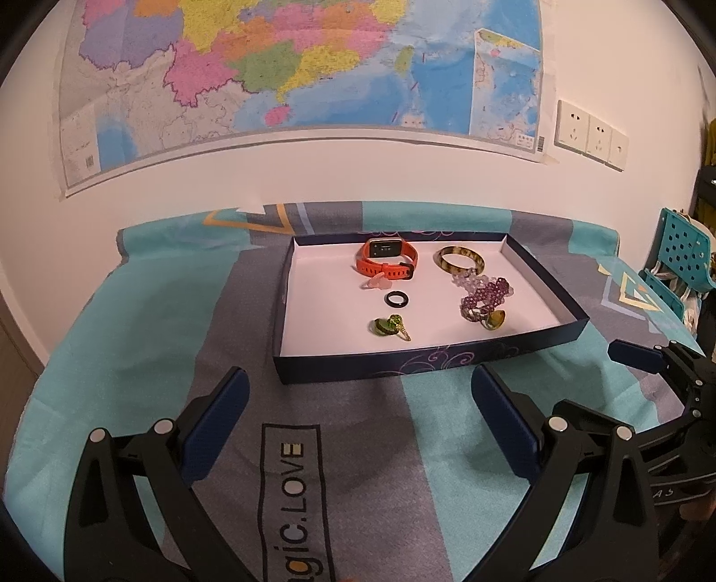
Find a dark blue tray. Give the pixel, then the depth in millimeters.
[402, 365], 193 millimetres
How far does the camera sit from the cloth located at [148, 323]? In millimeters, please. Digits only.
229
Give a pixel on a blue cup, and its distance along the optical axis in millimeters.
not in the image
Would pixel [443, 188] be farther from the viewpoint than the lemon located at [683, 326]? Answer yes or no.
no lemon in view
